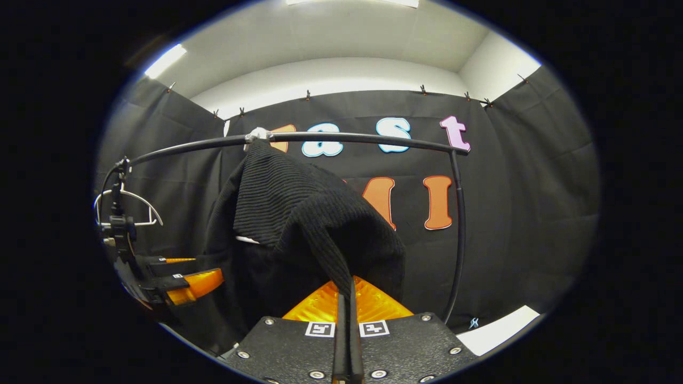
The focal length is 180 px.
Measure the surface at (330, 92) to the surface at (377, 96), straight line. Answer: I get 38.4 centimetres.
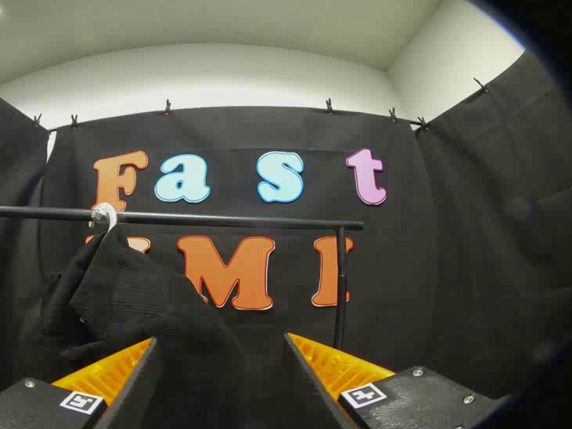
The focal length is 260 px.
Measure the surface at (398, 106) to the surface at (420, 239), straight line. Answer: I get 205.5 centimetres.
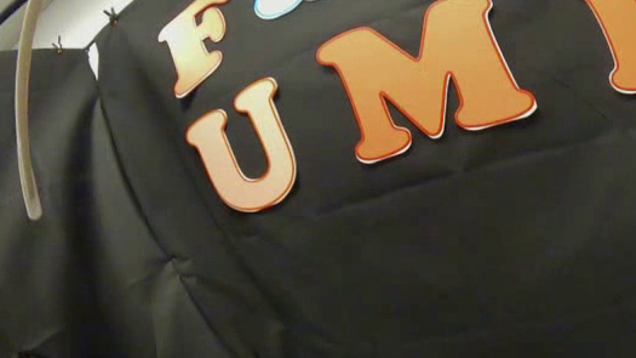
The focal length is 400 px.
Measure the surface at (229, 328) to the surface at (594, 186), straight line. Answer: I get 104.0 centimetres.
